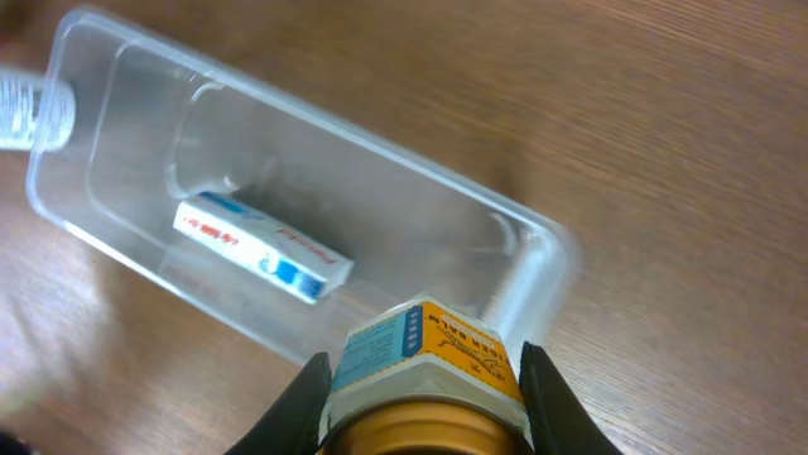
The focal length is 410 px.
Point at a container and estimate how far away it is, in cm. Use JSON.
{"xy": [186, 128], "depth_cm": 34.5}
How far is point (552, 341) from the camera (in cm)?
29.9
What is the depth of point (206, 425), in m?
0.38
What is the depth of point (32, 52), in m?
0.37
